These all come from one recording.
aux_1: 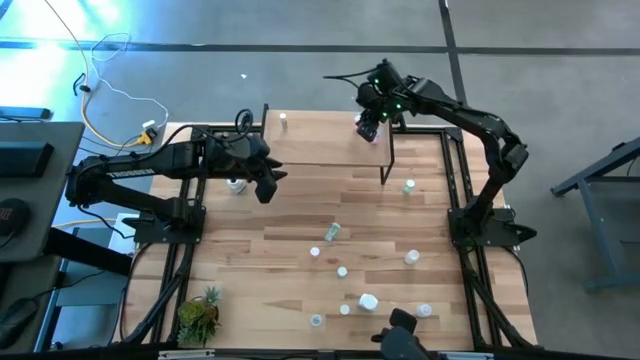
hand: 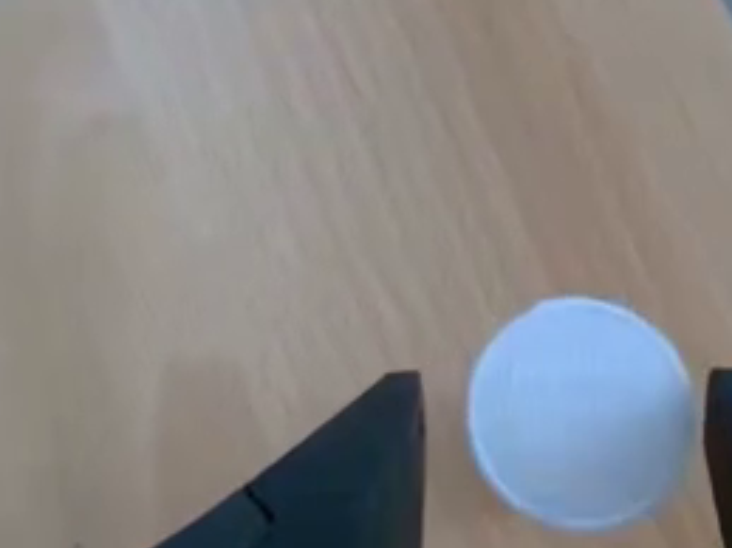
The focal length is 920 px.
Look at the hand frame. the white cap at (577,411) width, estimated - 26 millimeters
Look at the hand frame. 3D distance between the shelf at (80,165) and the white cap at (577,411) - 119 millimeters
